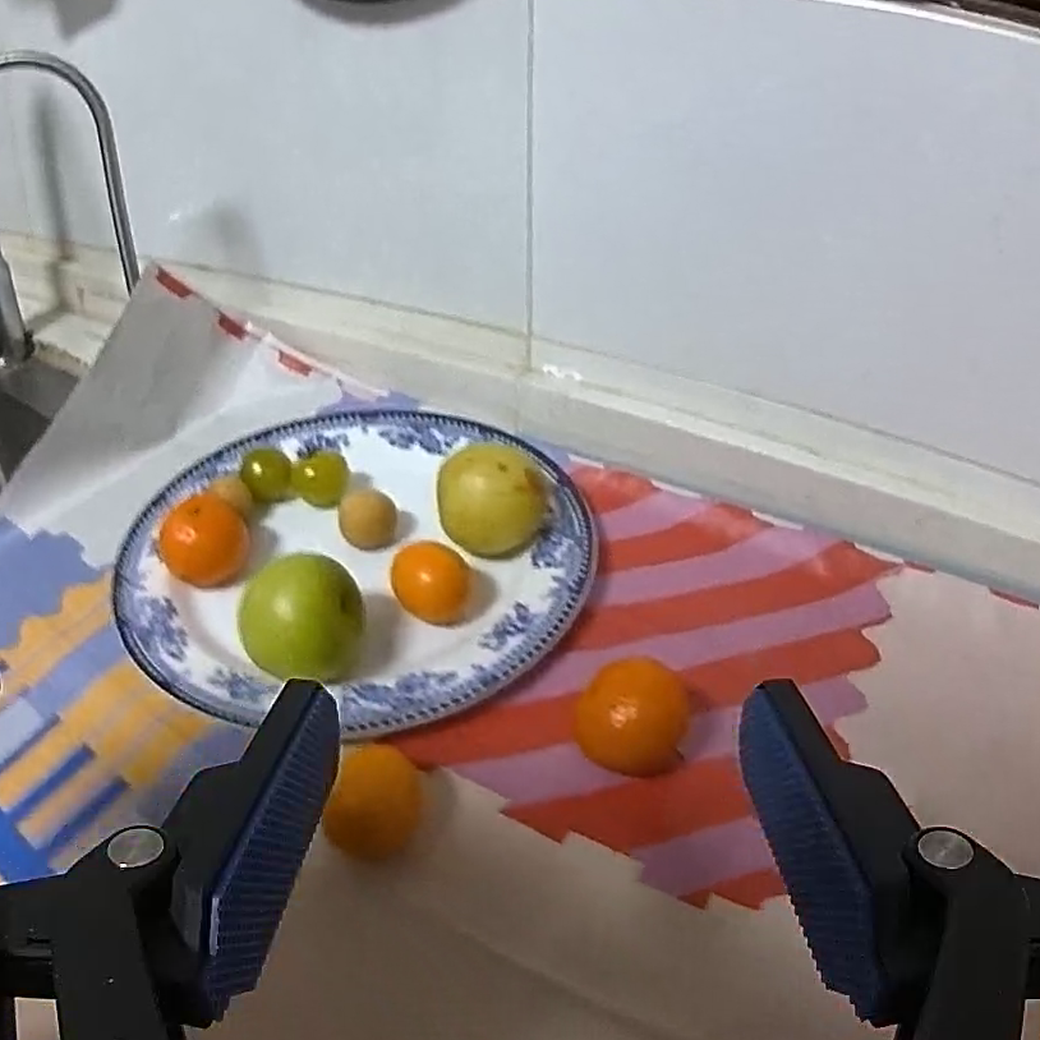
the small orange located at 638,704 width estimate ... 3.6 cm.
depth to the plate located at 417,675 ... 28.3 cm.
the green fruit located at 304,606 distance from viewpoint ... 26.6 cm.
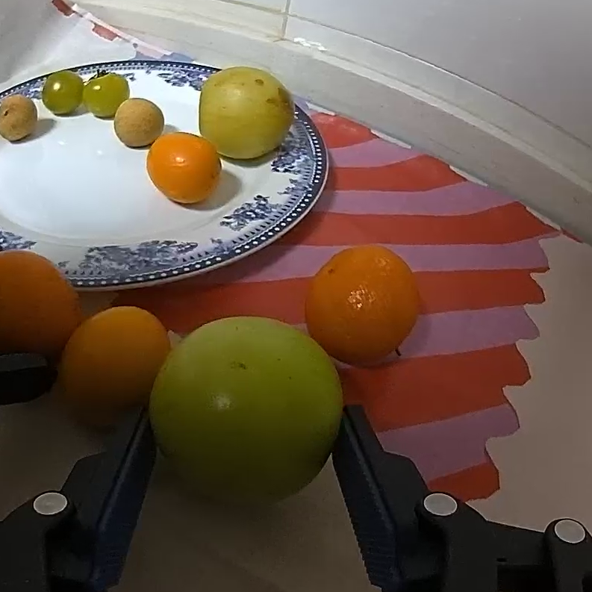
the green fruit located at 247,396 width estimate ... 4.4 cm.
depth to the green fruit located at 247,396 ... 9.6 cm.
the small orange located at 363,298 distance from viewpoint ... 14.1 cm.
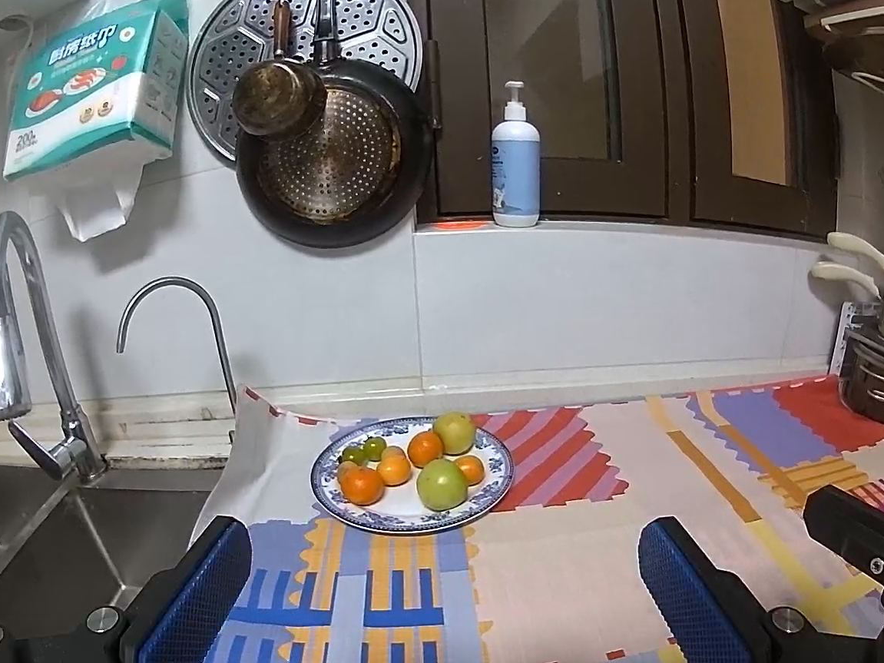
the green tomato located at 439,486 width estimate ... 4.6 cm.
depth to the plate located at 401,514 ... 44.4 cm.
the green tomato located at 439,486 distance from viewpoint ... 43.3 cm.
